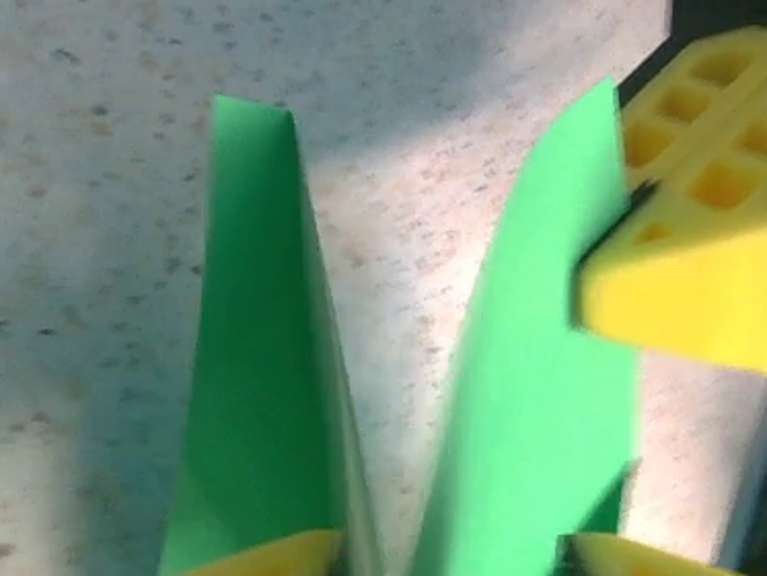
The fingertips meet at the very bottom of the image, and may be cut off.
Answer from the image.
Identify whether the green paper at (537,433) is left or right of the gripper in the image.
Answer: right
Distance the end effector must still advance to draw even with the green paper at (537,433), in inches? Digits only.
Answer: 1.5
